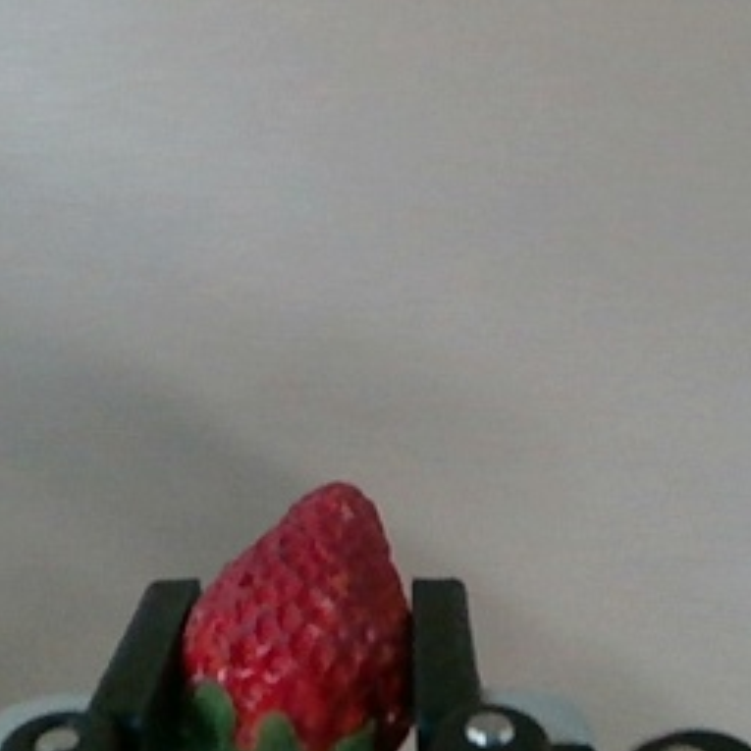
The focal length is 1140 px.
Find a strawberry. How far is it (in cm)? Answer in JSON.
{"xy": [298, 640], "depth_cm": 14.0}
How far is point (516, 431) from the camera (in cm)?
24.2
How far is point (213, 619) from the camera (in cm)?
14.6
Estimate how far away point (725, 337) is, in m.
0.240
